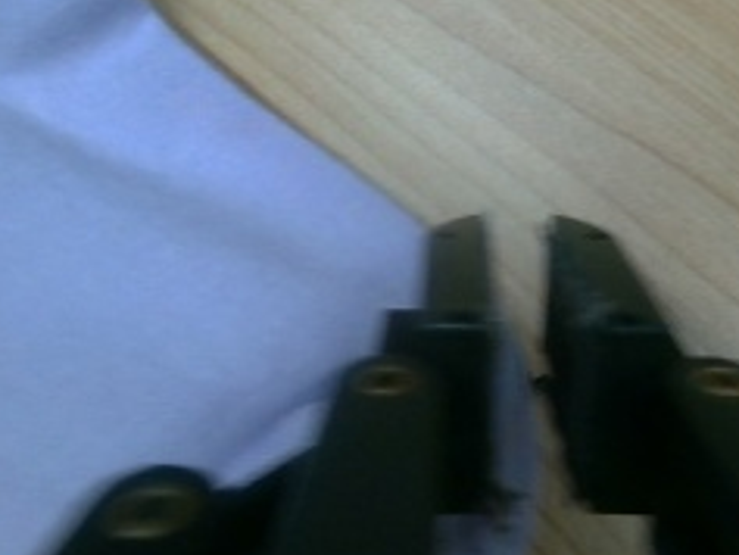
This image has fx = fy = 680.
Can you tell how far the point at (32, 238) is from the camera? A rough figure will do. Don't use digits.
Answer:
Five inches
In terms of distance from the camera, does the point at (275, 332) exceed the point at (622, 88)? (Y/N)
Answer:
N
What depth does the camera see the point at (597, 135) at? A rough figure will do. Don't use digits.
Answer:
Five inches
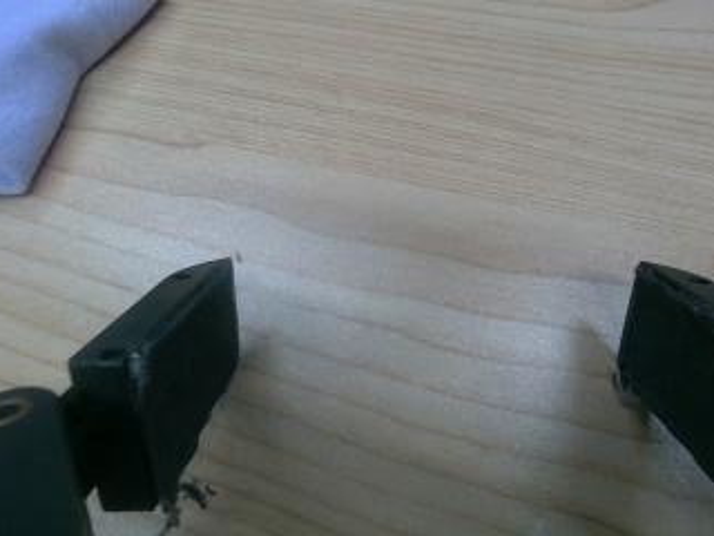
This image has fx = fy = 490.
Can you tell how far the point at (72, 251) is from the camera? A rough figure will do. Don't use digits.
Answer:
Five inches
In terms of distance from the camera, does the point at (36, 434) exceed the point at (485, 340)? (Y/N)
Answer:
N
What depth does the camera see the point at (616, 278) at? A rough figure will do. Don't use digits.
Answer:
Four inches
